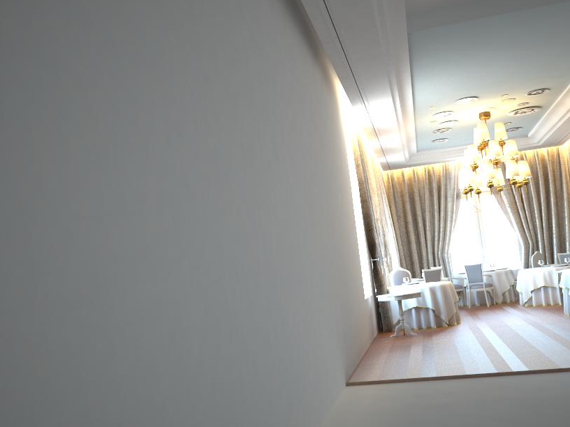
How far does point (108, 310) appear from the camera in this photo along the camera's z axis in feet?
7.03

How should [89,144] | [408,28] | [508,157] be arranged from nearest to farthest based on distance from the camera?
[89,144] < [408,28] < [508,157]

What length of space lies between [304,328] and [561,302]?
34.0 feet

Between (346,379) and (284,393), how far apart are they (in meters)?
3.11

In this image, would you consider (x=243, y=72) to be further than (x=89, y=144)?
Yes

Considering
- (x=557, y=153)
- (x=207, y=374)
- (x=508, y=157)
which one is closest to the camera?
(x=207, y=374)

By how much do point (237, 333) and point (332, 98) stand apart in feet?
22.6

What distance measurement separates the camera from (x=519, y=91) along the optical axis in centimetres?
1201

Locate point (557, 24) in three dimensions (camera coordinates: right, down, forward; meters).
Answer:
(3.72, -2.59, 8.58)

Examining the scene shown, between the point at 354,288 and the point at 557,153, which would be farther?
the point at 557,153

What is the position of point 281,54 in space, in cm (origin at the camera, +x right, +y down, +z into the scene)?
(-4, -153, 600)

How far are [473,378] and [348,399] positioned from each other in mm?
1490

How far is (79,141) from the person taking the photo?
82.8 inches

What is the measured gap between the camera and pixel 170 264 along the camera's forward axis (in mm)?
2717

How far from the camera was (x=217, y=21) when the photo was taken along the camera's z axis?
397 cm

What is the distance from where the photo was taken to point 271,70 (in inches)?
214

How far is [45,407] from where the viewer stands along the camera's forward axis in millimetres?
1729

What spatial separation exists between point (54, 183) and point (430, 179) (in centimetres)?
1716

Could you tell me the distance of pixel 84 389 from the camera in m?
1.93

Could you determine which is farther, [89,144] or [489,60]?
[489,60]

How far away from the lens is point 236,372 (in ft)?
11.2

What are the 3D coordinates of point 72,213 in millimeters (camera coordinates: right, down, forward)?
(-691, 1, 2003)

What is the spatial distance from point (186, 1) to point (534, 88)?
10.0 m
